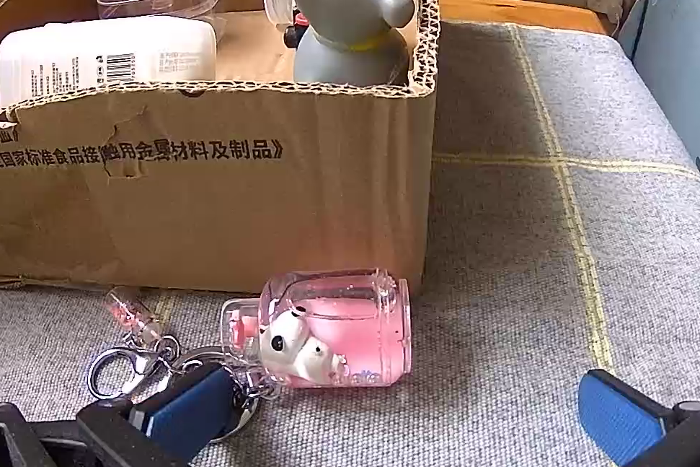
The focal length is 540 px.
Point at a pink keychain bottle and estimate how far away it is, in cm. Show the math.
Position in the image: (334, 328)
Edges: (220, 330), (409, 327)
Apparent size = √((409 - 220)² + (330 - 327)²) = 189 px
True size ≈ 5.2 cm
Depth = focal length × true size / apparent size = 540 × 5.2 / 189 = 14.9 cm
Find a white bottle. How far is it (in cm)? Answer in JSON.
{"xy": [46, 60], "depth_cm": 16.6}
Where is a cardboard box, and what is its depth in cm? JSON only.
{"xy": [230, 185], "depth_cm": 13.6}
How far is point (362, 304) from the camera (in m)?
0.143
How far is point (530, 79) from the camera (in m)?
0.289
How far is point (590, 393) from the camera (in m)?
0.128
